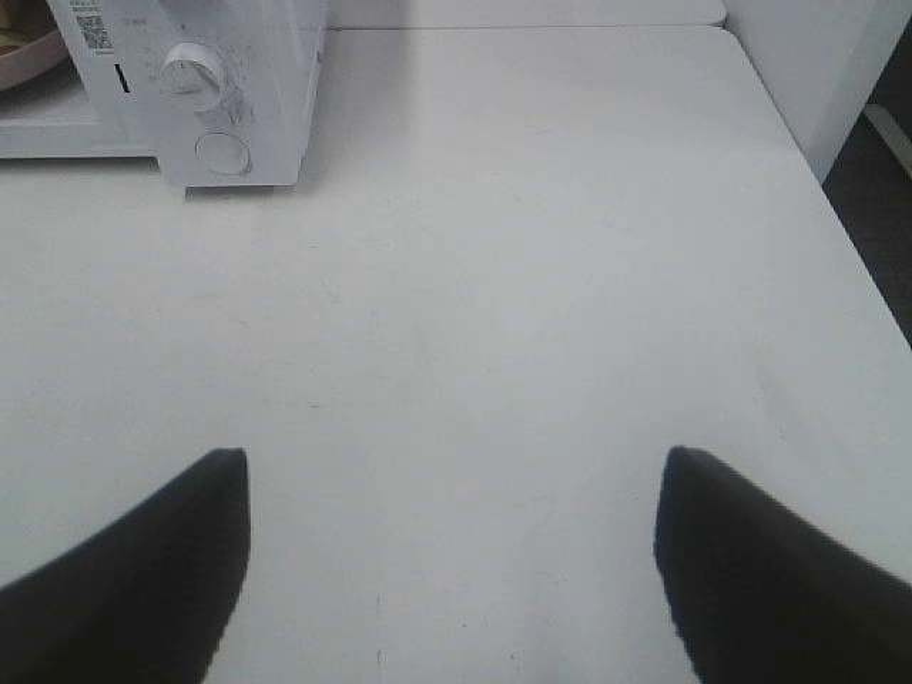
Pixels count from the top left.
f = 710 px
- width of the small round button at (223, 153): 3.4 cm
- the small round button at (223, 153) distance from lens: 48.8 cm
